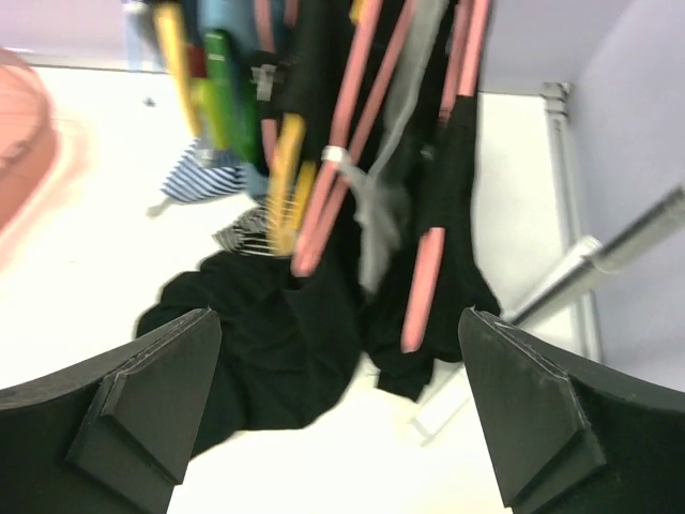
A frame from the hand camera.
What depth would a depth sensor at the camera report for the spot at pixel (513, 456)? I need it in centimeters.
It's 10.2 cm away.
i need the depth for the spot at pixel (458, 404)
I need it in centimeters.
Maybe 51.3 cm.
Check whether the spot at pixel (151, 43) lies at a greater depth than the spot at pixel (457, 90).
yes
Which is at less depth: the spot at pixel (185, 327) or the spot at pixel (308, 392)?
The spot at pixel (185, 327) is closer.
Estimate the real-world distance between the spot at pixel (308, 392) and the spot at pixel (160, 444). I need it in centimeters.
~43.9 cm
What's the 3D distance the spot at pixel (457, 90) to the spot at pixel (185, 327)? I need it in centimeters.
Close to 16.4 cm.
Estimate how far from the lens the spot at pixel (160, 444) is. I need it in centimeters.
Maybe 9.6 cm.
